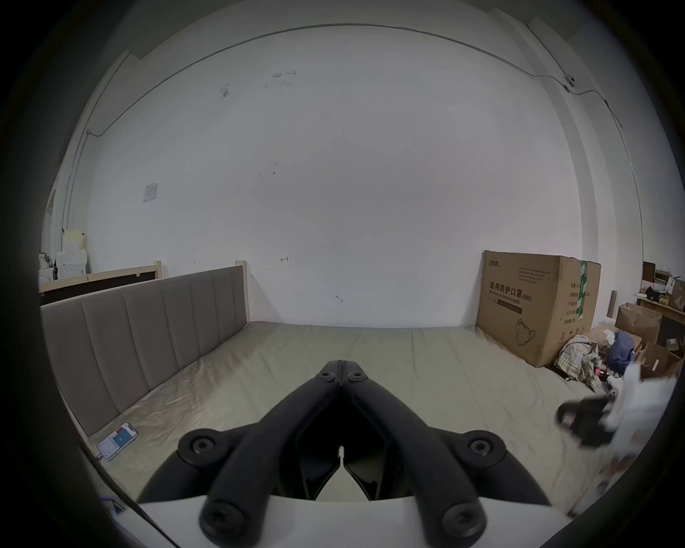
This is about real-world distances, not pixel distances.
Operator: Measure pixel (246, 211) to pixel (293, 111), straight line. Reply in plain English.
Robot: distance from pixel (246, 211) to pixel (293, 111) is roughly 760 mm
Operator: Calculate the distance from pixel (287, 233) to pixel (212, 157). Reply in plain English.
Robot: The distance from pixel (287, 233) to pixel (212, 157) is 884 mm.
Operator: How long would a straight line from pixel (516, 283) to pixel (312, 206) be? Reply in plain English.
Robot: Pixel (312, 206) lies at a distance from pixel (516, 283) of about 1203 mm.
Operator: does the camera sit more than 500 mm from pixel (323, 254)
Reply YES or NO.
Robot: YES
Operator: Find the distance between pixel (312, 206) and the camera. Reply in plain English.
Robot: Along the camera's viewing axis, pixel (312, 206) is 1126 mm out.
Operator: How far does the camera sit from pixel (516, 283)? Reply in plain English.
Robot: The distance between the lens and pixel (516, 283) is 787 mm.
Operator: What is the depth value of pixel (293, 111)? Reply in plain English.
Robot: From the viewpoint of this photo, pixel (293, 111) is 1052 mm away.
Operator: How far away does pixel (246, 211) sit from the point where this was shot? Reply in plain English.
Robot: The distance from the camera to pixel (246, 211) is 1150 mm.
